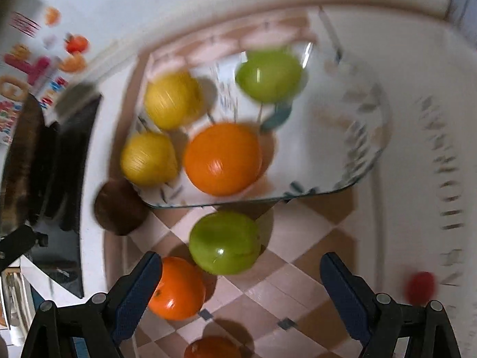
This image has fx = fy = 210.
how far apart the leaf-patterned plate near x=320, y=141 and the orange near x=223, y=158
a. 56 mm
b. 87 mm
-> b. 87 mm
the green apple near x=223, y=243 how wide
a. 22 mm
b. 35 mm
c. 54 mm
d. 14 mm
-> c. 54 mm
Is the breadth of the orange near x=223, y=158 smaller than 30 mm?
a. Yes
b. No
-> b. No
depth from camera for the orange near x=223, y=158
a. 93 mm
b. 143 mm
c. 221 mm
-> b. 143 mm
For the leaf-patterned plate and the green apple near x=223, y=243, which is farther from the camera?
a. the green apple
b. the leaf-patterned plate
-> b. the leaf-patterned plate
